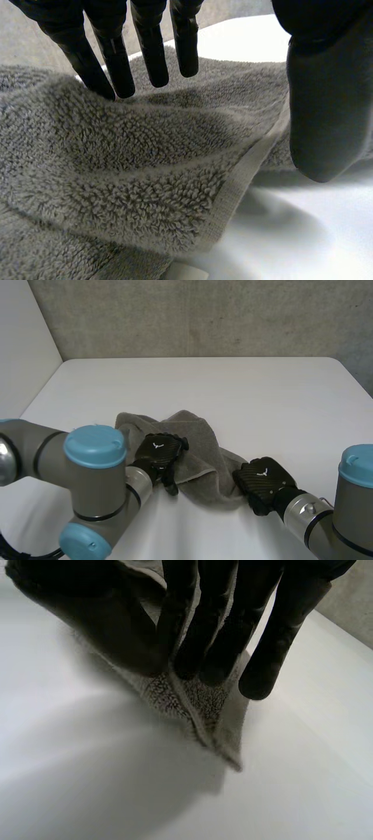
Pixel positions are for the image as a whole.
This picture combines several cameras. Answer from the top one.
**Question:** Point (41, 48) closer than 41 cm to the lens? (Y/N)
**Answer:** N

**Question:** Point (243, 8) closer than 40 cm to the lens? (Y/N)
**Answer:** N

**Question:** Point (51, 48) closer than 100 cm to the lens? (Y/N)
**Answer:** Y

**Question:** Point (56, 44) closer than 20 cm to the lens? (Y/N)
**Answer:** N

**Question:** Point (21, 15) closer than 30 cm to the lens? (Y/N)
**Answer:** N

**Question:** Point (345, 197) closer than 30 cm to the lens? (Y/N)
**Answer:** Y

